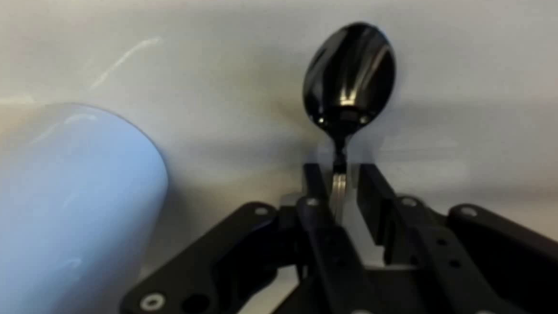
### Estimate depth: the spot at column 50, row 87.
5.9 inches.

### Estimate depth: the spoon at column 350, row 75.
5.3 inches.

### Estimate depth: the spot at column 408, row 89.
5.8 inches.

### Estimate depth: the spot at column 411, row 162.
6.6 inches.

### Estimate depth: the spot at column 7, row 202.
3.8 inches.

